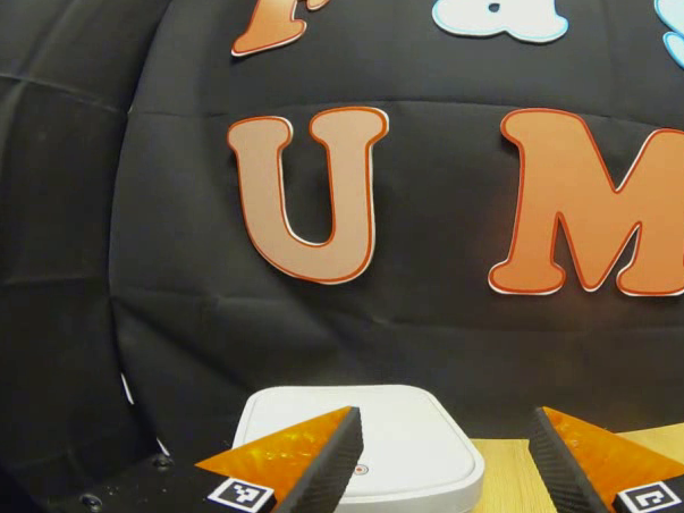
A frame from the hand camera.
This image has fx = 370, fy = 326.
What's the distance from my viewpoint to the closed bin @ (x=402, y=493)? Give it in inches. 9
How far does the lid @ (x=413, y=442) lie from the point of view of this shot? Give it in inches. 12
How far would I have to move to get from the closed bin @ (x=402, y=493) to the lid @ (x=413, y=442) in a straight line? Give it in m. 0.08
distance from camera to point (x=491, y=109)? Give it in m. 0.48
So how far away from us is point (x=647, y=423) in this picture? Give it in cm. 50
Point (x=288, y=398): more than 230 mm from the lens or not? Yes.
